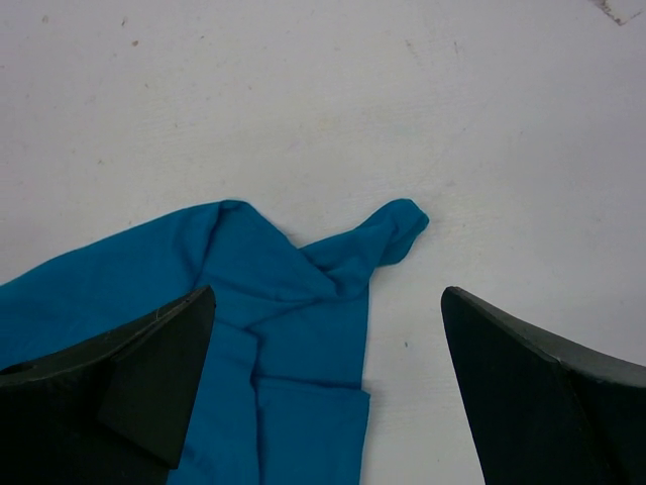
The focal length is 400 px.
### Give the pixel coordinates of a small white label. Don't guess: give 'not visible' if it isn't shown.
not visible

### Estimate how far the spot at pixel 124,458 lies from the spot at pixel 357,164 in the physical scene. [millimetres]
309 mm

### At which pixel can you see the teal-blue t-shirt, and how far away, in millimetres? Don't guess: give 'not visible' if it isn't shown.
273,313, 359 mm

